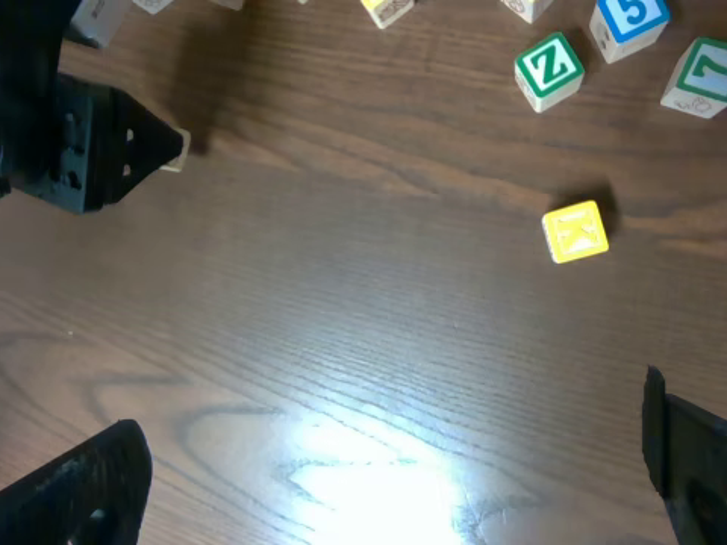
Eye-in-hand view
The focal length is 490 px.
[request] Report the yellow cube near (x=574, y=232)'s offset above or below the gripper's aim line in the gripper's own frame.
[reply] Go 2.7 centimetres down.
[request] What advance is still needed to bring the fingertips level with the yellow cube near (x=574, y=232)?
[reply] It's 19.7 centimetres.
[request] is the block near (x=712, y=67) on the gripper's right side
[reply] Yes
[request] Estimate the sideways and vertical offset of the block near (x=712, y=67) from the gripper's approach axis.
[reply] It's 17.6 centimetres right and 6.2 centimetres up.
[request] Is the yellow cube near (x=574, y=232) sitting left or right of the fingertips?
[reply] Hmm, right.
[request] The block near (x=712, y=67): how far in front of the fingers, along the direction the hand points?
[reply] Around 21.4 centimetres forward.
